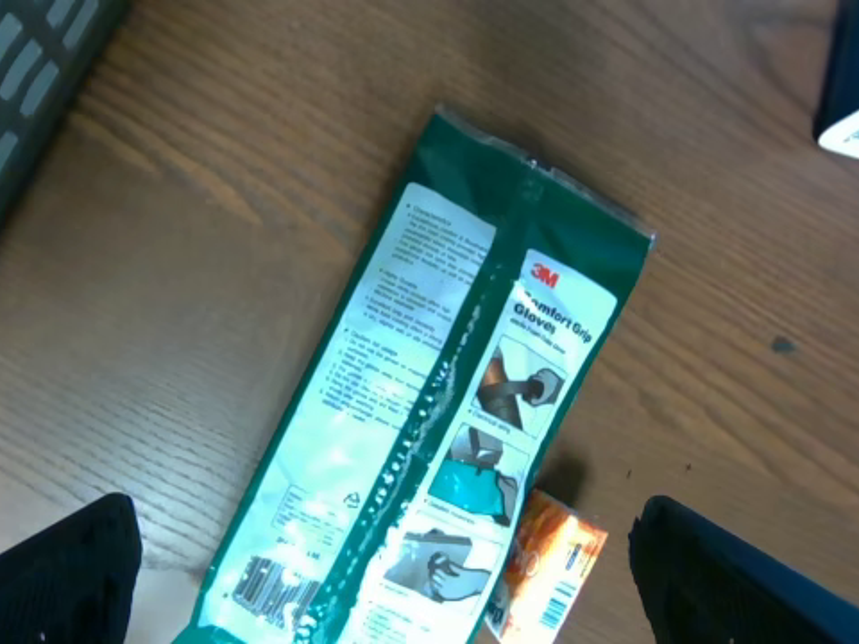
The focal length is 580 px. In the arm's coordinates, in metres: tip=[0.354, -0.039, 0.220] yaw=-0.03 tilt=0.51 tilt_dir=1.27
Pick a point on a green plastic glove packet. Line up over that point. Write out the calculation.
Green plastic glove packet: at (360, 560)
Spot straight below the gripper: (321, 403)
Gap right in the picture: about 0.019 m
Gap up in the picture: about -0.075 m
Picture right, in the arm's axes = (cos(yaw), sin(yaw)) = (cos(-0.03), sin(-0.03)) = (1.000, -0.030)
Picture up, in the arm's axes = (-sin(yaw), cos(yaw)) = (0.030, 1.000)
Move = gap right * picture right + gap up * picture up = 0.019 * (1.000, -0.030) + (-0.075) * (0.030, 1.000) = (0.017, -0.076) m
New position = tip + move = (0.354, -0.039) + (0.017, -0.076) = (0.371, -0.115) m
Length of the move = sqrt(0.017^2 + (-0.076)^2) = 0.078 m
Lined up before the move (within 0.02 m)? 0.078 >= 0.02, so no
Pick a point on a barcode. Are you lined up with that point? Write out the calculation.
Barcode: at (272, 591)
Spot straight below the gripper: (321, 403)
Gap right in the picture: about -0.022 m
Gap up in the picture: about -0.091 m
Picture right, in the arm's axes = (cos(yaw), sin(yaw)) = (cos(-0.03), sin(-0.03)) = (1.000, -0.030)
Picture up, in the arm's axes = (-sin(yaw), cos(yaw)) = (0.030, 1.000)
Move = gap right * picture right + gap up * picture up = -0.022 * (1.000, -0.030) + (-0.091) * (0.030, 1.000) = (-0.025, -0.090) m
New position = tip + move = (0.354, -0.039) + (-0.025, -0.090) = (0.329, -0.129) m
Length of the move = sqrt((-0.025)^2 + (-0.090)^2) = 0.093 m
Lined up (within 0.02 m)? 0.093 >= 0.02, so no
